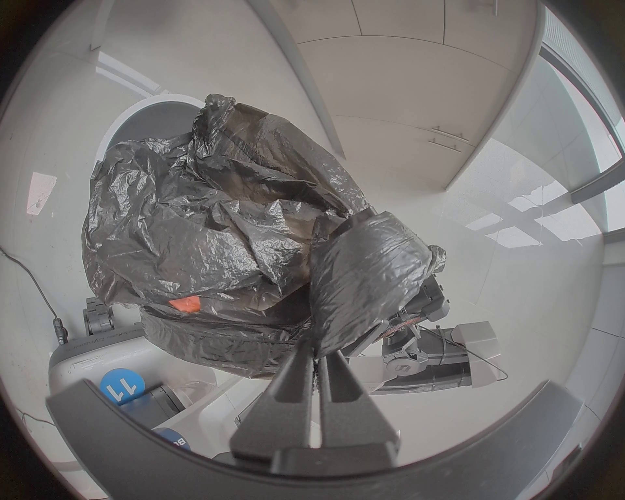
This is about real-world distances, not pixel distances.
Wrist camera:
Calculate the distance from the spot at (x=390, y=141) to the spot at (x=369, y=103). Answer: 9.5 inches.
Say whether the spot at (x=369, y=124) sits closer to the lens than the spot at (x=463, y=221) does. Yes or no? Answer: Yes.
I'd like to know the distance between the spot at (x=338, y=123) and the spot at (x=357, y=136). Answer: 4.9 inches.
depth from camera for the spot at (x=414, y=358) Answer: 7.3 inches.
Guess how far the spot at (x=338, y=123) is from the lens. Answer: 28.3 inches.
